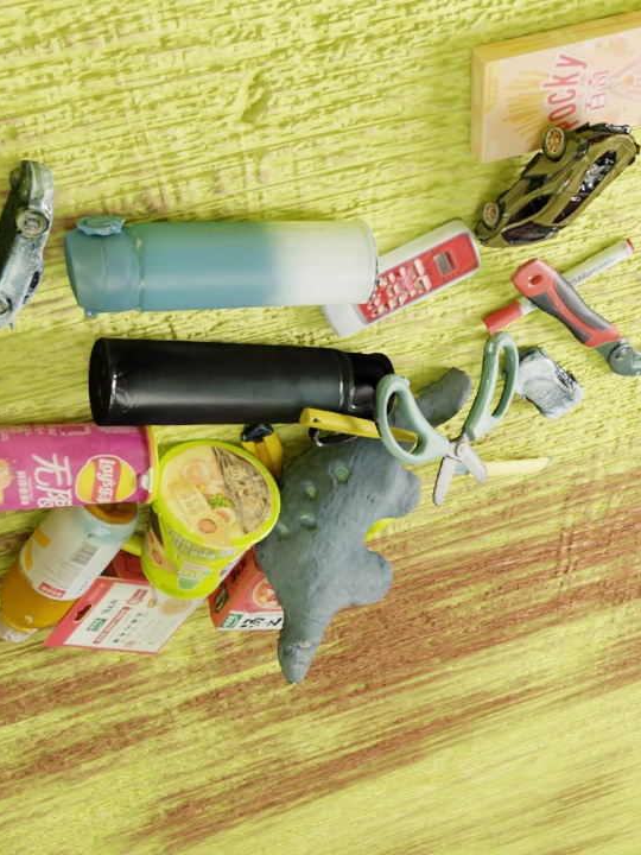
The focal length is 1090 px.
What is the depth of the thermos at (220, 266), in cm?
78.1
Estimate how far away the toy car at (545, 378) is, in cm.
104.1
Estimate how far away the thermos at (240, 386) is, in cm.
88.2
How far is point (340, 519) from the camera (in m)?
0.965
